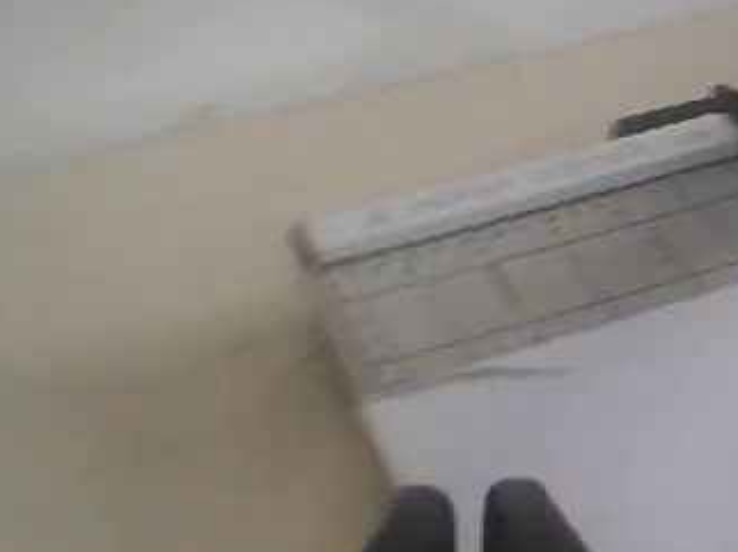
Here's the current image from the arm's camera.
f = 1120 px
Along the viewing direction, how far away is the spot at <104, 280>?
A) 24 cm B) 43 cm
B
nearer the camera? the spot at <42, 349> or the spot at <276, 8>
A) the spot at <276, 8> B) the spot at <42, 349>
B
Quick one: how much further out is the spot at <278, 101> than the spot at <347, 337>?
A) 18 cm B) 10 cm
A
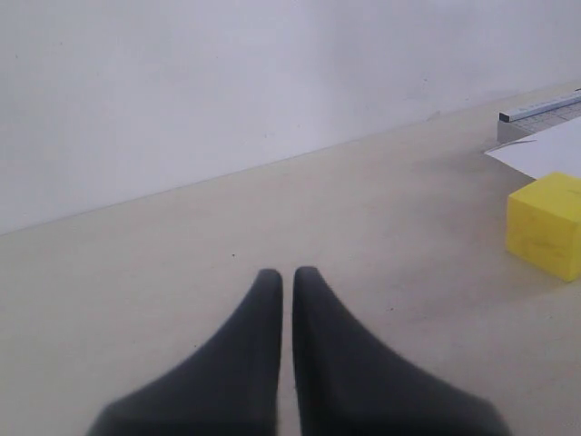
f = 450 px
Along the viewing direction, how far away is the cube @ <546, 224>?
A) 36 cm B) 10 cm C) 19 cm D) 5 cm
A
nearer the camera? the spot at <235, 371> or the spot at <101, 276>
A) the spot at <101, 276> B) the spot at <235, 371>
B
Quick one: how much further out is the spot at <499, 100> than the spot at <529, 252>?
A) 35 cm B) 60 cm C) 21 cm D) 12 cm
A
